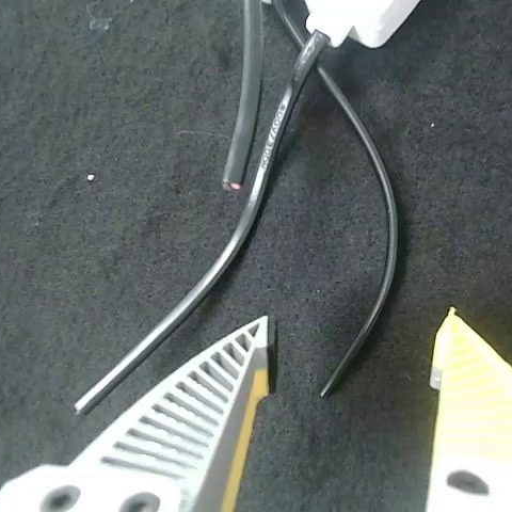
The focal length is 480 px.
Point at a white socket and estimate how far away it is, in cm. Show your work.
Position in the image: (356, 16)
Endpoints: (306, 24), (402, 24)
Apparent size = 402 − 306 = 96 px
Physical size ≈ 2.7 cm
Distance from the camera = focal length × physical size / apparent size = 480 × 2.7 / 96 = 13.5 cm
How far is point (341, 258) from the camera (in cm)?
14.4
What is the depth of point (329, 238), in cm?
14.5
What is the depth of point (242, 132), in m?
0.133
